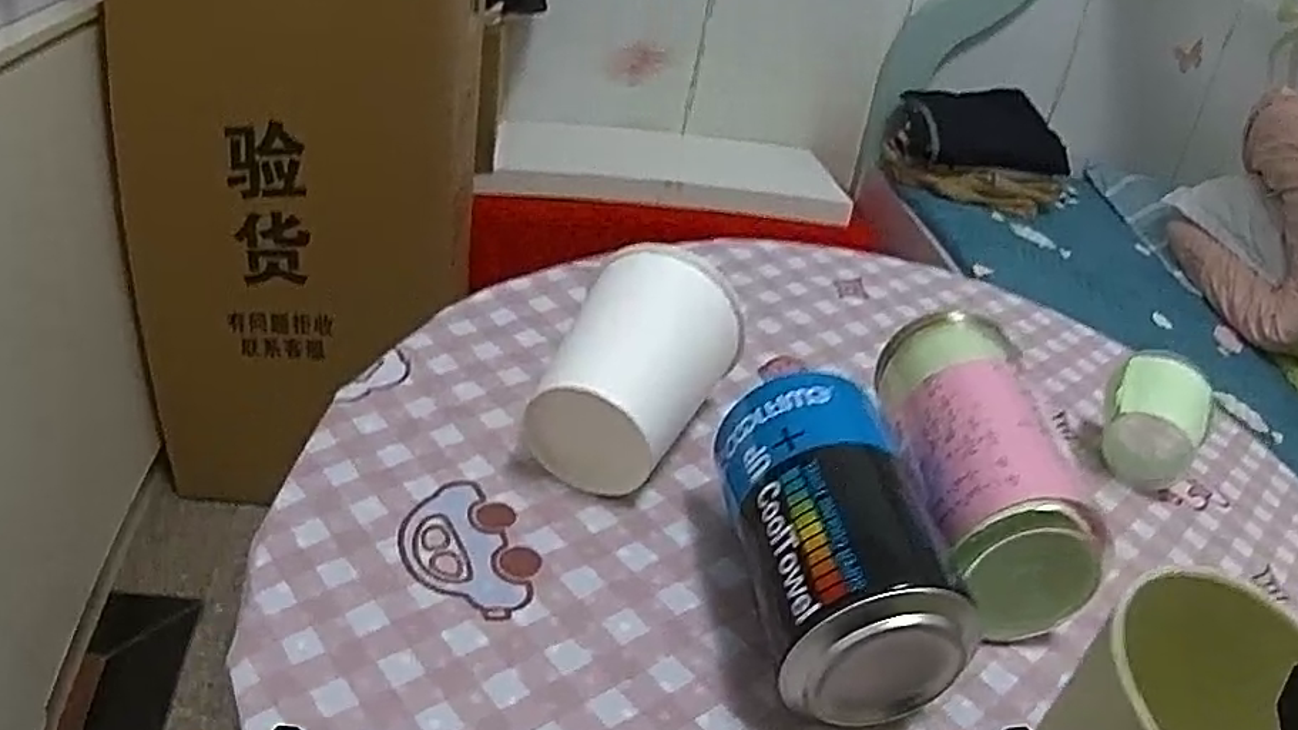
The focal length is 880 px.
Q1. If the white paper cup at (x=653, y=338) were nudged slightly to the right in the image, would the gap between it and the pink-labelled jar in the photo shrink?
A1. Yes

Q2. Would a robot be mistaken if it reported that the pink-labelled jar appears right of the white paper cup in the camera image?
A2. No

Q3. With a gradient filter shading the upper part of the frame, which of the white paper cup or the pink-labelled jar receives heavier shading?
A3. The white paper cup

